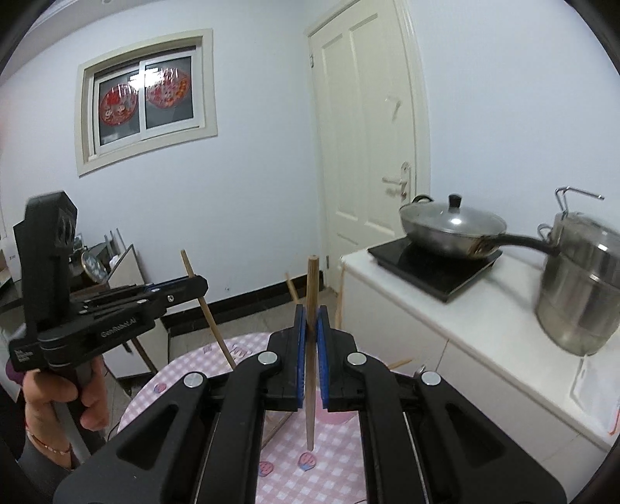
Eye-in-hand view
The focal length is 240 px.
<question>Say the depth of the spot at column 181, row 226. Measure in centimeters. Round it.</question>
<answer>Roughly 143 cm</answer>
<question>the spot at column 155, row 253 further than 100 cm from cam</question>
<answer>Yep</answer>
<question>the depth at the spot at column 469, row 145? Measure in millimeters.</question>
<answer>Roughly 644 mm</answer>
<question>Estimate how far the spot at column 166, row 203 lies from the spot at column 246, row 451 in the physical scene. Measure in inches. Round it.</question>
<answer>Roughly 64 in</answer>
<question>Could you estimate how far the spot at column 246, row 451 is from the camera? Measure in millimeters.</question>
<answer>Roughly 42 mm</answer>
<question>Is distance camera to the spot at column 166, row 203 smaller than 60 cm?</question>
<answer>Nope</answer>
